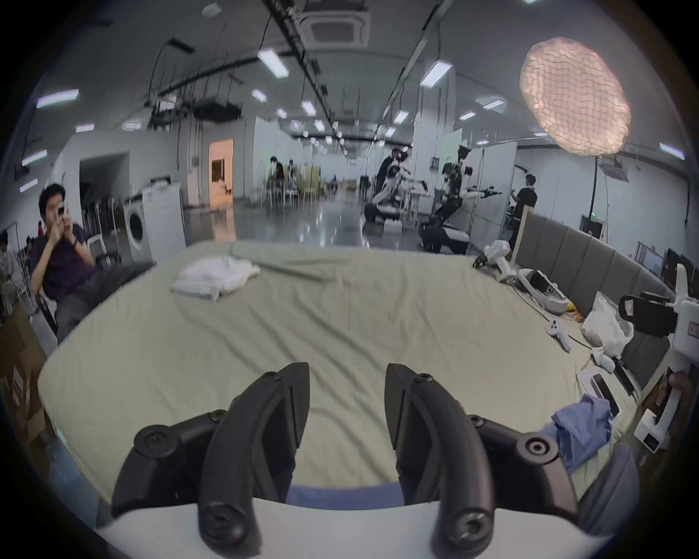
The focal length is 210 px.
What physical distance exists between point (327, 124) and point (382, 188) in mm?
4354

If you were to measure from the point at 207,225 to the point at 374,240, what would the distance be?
325.1 cm

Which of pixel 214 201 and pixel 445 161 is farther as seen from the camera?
pixel 214 201

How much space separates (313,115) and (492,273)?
7.55 metres

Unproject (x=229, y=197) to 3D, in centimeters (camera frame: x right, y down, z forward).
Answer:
(-402.0, -277.4, 578.9)

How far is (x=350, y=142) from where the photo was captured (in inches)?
239.25

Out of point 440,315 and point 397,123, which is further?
point 397,123

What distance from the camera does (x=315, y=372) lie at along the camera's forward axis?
1.121ft

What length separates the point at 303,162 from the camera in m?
6.18

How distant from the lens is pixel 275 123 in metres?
5.40

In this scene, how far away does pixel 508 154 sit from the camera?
1.87 meters

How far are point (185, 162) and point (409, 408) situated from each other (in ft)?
25.52

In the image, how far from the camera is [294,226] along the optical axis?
3353mm

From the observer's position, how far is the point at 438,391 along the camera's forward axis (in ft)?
0.23

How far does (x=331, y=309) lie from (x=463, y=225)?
3.81 metres

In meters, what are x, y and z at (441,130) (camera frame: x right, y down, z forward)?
(2.546, -4.192, 4.402)

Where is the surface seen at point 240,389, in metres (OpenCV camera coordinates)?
(-0.184, 0.184, 0.285)

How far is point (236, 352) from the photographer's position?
0.36 metres

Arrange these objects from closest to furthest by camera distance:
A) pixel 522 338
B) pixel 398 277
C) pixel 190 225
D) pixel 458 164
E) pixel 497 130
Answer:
pixel 522 338 < pixel 398 277 < pixel 458 164 < pixel 190 225 < pixel 497 130

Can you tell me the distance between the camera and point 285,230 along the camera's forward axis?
10.154ft

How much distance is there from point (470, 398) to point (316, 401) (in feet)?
0.90

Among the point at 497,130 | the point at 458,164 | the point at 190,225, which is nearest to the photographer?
the point at 458,164
